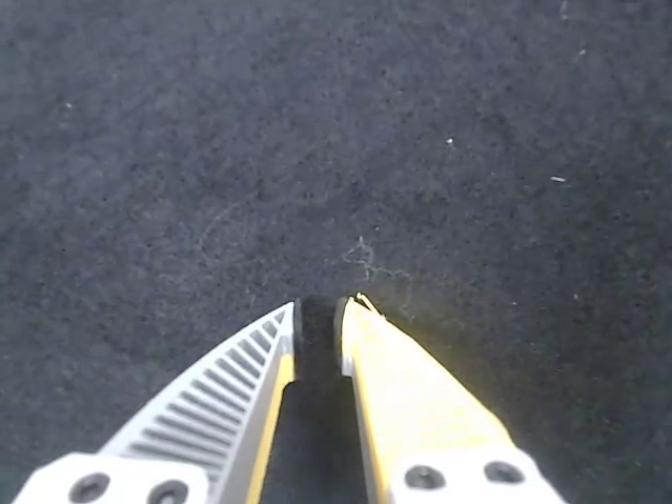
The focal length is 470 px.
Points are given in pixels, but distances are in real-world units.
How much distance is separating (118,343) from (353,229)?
0.072 m

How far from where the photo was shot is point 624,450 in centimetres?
13.1

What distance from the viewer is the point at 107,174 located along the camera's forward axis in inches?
4.90

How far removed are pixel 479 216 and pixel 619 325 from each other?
4.8 centimetres

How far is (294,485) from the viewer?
135 millimetres

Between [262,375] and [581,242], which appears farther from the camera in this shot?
[581,242]

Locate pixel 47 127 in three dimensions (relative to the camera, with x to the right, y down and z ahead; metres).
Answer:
(-0.074, -0.032, 0.123)

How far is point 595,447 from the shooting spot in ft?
0.431

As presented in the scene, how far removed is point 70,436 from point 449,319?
0.111 m

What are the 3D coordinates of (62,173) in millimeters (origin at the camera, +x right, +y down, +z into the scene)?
(-72, -21, 125)

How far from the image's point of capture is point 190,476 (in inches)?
2.78

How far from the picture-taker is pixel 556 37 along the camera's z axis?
11.7 centimetres

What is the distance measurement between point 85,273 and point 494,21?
123 millimetres

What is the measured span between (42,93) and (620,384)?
0.559 ft

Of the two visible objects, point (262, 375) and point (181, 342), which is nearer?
point (262, 375)

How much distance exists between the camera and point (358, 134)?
12.1 centimetres

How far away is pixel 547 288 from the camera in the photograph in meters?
0.126

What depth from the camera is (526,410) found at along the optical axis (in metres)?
0.130

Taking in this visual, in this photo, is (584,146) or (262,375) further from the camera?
(584,146)

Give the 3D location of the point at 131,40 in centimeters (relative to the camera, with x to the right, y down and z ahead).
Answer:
(-5.1, -5.3, 12.0)

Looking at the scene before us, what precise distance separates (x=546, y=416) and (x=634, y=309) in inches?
1.44
